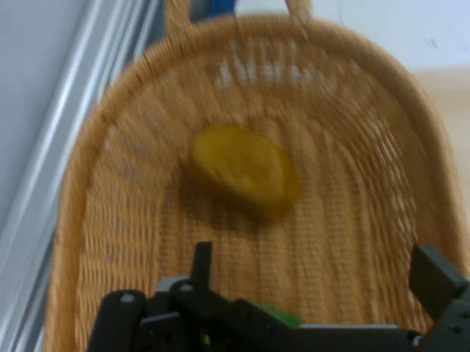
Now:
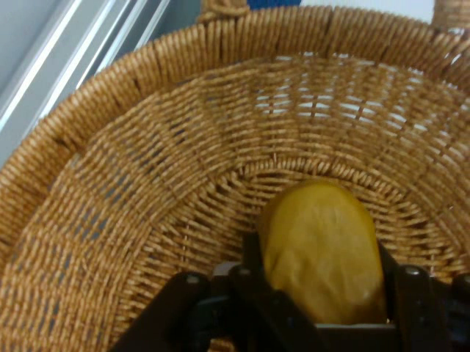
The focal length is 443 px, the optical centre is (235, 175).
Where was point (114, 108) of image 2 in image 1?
[128, 95]
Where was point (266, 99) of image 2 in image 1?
[216, 75]
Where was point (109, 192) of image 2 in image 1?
[134, 147]
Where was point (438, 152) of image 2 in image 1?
[322, 89]
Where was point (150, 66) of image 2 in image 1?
[144, 68]
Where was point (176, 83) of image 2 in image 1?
[161, 75]
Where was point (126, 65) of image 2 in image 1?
[131, 70]
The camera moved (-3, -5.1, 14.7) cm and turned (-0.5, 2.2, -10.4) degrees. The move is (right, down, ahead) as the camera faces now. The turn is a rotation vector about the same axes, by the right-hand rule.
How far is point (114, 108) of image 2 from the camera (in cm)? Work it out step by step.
In image 1: (128, 95)
Lens distortion: small
Without the rotation = (128, 95) rotated by (0.5, -2.2, 10.4) degrees = (127, 70)
Disparity in y = 70 - 108 = -38 px
Pixels from centre = 70 - 175 = -105 px
Depth = (focal length · move down - pixels from centre · move ahead) / disparity = (443 · (-5.1) - (-105) · 14.7) / (-38) = (-2259.3 - (-1543.5)) / (-38) = -715.8 / (-38) = 18.8 cm
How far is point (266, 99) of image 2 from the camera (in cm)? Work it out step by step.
In image 1: (216, 75)
Lens distortion: small
Without the rotation = (216, 75) rotated by (0.5, -2.2, 10.4) degrees = (218, 67)
Disparity in x = 218 - 266 = -48 px
Pixels from centre = 218 - 235 = -17 px
Depth = (focal length · move right - pixels from centre · move ahead) / disparity = (443 · (-3) - (-17) · 14.7) / (-48) = (-1329 - (-249.9)) / (-48) = -1079.1 / (-48) = 22.5 cm
